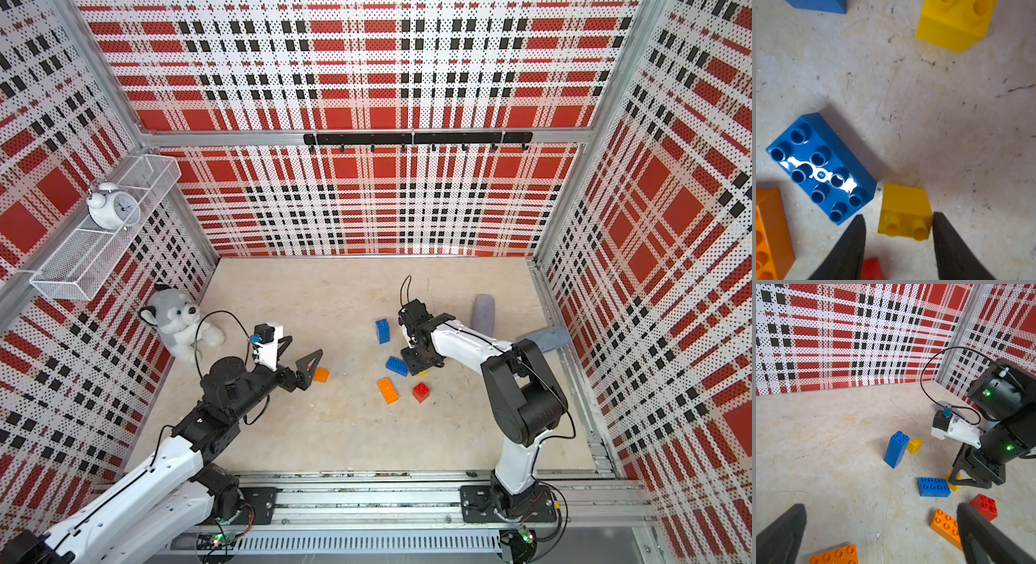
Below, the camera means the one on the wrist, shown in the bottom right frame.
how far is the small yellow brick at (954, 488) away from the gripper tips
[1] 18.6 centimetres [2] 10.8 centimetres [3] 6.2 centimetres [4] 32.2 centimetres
[4]
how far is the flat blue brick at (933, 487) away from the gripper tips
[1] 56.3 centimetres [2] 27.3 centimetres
[2]
